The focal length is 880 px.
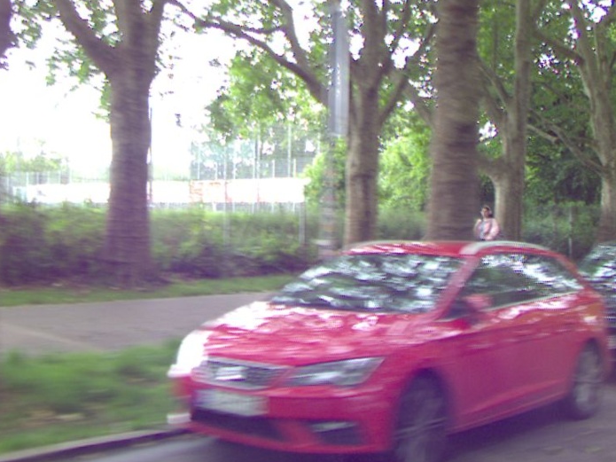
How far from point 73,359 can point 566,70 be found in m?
35.0

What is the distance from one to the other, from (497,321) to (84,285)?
1091cm

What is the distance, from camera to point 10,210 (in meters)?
15.8

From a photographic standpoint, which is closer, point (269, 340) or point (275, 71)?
point (269, 340)

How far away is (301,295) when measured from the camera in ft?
22.8

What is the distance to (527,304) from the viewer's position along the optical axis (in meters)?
6.93

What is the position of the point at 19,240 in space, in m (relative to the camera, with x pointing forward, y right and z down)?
(15.91, -5.39, 0.18)

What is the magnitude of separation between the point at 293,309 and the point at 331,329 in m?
0.62

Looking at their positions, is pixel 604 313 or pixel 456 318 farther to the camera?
pixel 604 313

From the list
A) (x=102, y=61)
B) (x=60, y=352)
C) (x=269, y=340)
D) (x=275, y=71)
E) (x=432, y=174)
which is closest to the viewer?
(x=269, y=340)

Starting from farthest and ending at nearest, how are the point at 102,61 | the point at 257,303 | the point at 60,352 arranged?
the point at 102,61
the point at 60,352
the point at 257,303

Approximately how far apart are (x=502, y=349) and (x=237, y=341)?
6.29 ft

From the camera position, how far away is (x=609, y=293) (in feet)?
27.4

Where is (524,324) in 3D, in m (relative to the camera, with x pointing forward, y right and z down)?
(6.76, 1.55, 0.66)

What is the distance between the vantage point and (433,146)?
12.1 meters

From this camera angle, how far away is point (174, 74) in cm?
2531

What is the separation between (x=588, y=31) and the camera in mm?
41146

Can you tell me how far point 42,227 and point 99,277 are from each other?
4.69 ft

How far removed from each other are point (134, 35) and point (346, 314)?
1156 centimetres

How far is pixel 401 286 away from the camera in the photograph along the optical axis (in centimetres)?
780

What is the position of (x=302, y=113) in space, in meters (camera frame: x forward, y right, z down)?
(79.51, -0.68, -10.12)

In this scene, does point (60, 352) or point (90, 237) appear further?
point (90, 237)

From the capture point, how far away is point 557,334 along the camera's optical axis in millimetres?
7171
